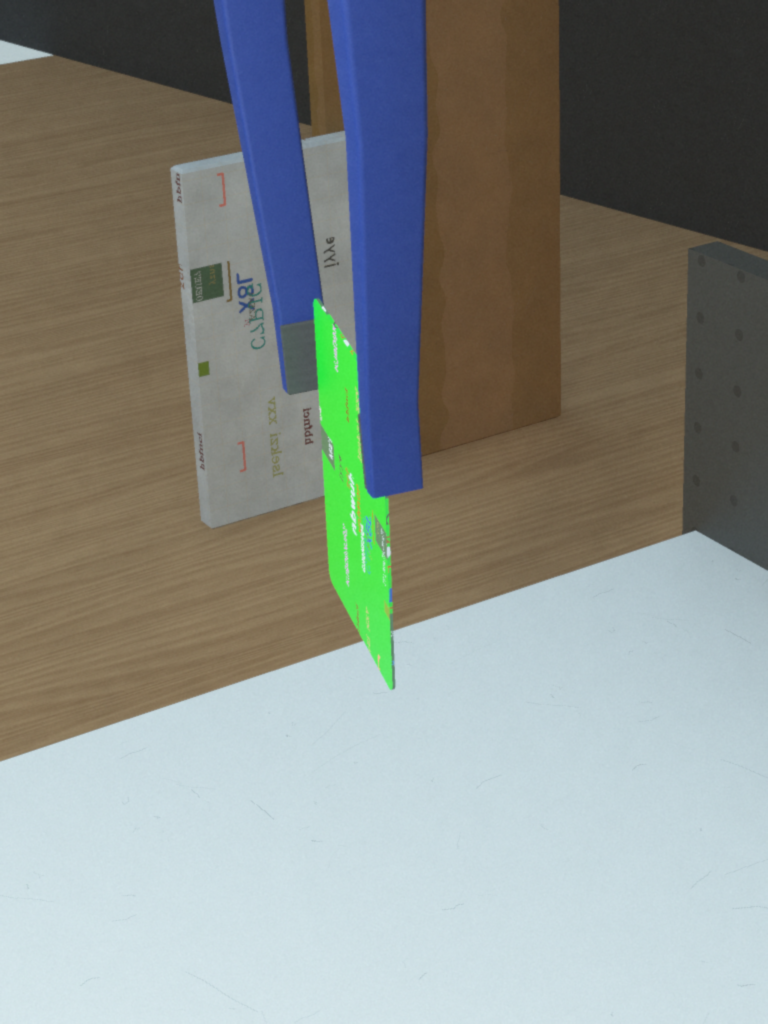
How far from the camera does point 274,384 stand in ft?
9.06

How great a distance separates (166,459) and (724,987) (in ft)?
7.32

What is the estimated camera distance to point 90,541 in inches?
109.42

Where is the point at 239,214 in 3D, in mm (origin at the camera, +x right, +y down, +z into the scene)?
(-179, -369, 2646)

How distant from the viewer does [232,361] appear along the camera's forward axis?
2717 mm

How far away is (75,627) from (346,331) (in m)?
0.54

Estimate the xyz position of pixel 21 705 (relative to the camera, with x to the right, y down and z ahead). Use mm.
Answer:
(-409, 218, 2406)

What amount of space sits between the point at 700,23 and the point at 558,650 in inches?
108.81

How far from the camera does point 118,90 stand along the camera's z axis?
4.91m

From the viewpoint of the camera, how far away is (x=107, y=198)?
4149 millimetres

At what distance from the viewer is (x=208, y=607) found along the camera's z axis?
2600 millimetres

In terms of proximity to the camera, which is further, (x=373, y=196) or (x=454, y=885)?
(x=454, y=885)

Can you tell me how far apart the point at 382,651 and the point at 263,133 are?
0.13 m

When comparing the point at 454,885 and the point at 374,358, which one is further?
the point at 454,885

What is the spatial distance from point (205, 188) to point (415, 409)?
2173mm

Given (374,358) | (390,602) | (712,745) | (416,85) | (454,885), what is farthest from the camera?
(712,745)

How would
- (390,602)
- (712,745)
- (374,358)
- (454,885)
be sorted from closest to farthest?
(374,358) < (390,602) < (454,885) < (712,745)

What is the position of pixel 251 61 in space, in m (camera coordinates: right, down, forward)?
(-0.033, -0.112, 0.531)

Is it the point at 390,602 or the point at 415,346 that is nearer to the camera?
the point at 415,346

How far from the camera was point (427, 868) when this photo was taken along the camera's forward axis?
3.009ft

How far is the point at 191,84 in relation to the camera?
484.8 centimetres

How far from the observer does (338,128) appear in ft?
8.91
